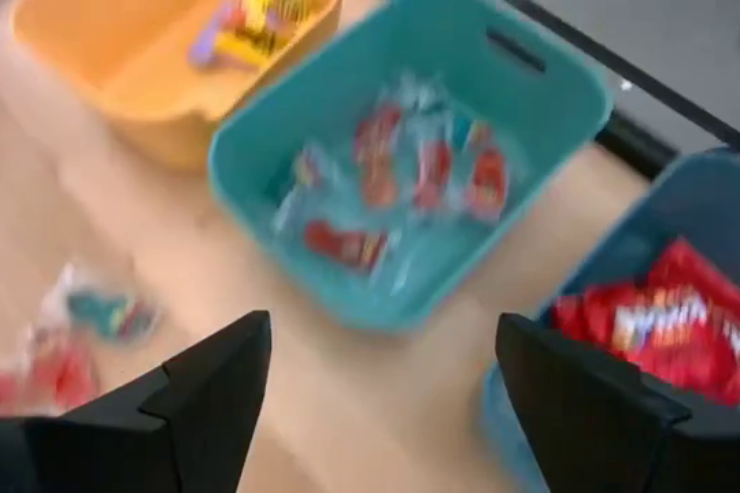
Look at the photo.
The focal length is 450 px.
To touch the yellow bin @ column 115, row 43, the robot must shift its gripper 17.9 cm to the left, 8.5 cm up and 26.2 cm forward.
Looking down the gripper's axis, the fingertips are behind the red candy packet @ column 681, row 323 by 11.5 cm.
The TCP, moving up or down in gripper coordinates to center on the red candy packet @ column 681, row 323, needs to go 6.7 cm down.
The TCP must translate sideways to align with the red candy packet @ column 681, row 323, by 17.4 cm to the right.
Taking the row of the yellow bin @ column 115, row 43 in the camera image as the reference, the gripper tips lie below it.
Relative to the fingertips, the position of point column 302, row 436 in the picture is lower.
